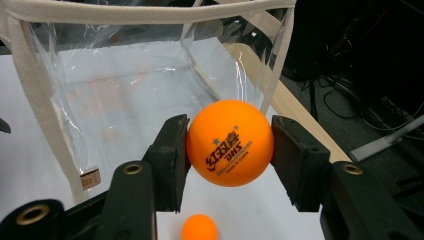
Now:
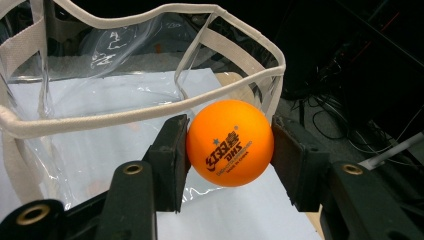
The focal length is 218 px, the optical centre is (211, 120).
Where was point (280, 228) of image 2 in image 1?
hidden
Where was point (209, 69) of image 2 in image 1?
[216, 39]
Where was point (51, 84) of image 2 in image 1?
[59, 53]
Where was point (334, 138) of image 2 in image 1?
[347, 117]
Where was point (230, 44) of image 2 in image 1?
out of view
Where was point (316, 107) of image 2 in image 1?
[327, 87]
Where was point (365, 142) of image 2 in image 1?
[380, 120]
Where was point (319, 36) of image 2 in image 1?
[328, 11]
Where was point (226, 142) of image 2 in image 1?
moved
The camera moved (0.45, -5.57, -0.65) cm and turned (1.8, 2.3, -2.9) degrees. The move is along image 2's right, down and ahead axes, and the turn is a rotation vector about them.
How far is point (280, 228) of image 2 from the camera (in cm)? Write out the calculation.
Match in image 1: hidden, so can't triangulate
Depth by eye ≈ 33.5 cm
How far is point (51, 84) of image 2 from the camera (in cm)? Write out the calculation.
Match in image 1: (59, 53)
Lens distortion: small
Corrected for the turn = (59, 53) rotated by (-1.8, -2.3, 2.9) degrees = (51, 51)
Parallax in y = 51 − 84 = -33 px
Pixels from centre = 51 − 120 = -69 px
Depth = (focal length × move down − pixels from centre × move ahead) / parallax = (218 × (-5.57) − (-69) × (-0.65)) / (-33) = (-1214.26 − 44.85) / (-33) = -1259.11 / (-33) = 38.2 cm
